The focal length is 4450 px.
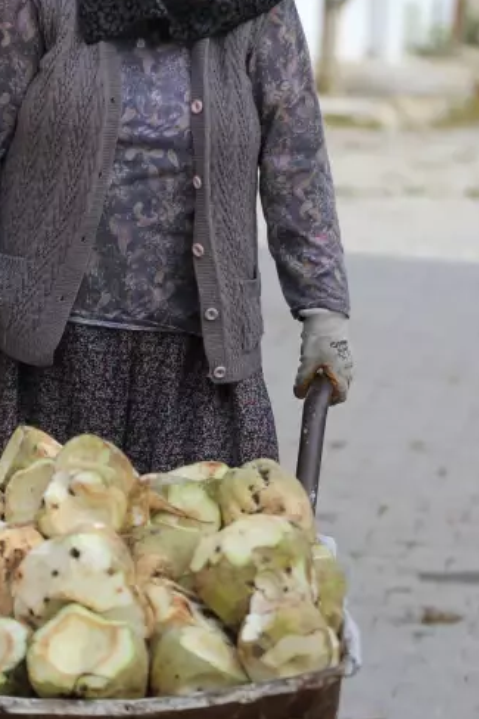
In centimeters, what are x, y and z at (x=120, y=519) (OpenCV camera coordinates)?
(-17, 23, 652)

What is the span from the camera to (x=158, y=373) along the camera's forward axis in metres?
8.21

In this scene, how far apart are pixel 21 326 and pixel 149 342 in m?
0.26

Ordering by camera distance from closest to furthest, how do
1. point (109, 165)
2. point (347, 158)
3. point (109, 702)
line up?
point (109, 702) < point (109, 165) < point (347, 158)

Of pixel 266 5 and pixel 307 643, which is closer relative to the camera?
pixel 307 643

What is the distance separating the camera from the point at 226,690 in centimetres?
592

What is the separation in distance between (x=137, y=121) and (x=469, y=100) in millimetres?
39878

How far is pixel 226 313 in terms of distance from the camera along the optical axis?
801cm

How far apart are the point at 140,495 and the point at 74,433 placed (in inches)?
59.9

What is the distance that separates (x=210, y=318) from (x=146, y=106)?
1.36 ft

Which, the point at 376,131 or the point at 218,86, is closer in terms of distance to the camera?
the point at 218,86

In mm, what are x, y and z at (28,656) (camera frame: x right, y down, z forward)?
(-285, 401, 6012)

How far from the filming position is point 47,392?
8257mm

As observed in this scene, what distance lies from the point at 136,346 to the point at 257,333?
12.5 inches

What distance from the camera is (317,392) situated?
7760mm

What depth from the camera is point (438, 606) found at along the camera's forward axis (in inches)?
501

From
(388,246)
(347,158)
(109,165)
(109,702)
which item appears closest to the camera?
(109,702)

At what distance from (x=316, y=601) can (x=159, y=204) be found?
69.6 inches

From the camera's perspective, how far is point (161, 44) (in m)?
7.90

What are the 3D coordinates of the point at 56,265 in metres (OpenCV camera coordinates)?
(-0.33, -0.17, 7.94)

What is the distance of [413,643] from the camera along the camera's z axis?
12.0 metres

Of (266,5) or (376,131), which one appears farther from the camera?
(376,131)

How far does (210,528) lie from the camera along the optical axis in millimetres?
6661
